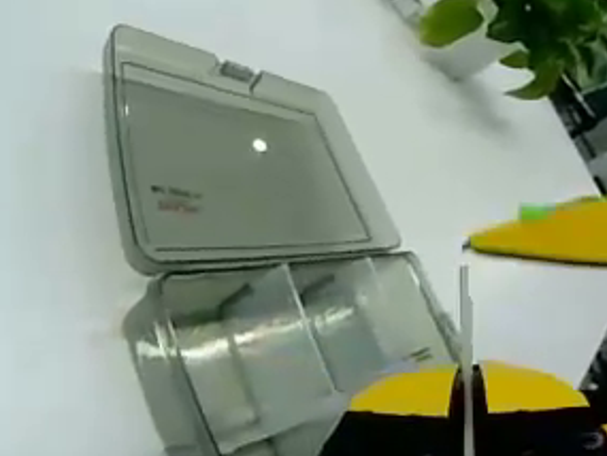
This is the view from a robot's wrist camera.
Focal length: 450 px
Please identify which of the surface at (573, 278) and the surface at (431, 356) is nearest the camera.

surface at (431, 356)

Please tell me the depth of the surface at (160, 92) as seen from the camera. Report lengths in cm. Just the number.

20.1

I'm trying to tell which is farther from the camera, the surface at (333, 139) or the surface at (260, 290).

surface at (333, 139)

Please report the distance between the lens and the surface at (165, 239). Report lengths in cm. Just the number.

16.7

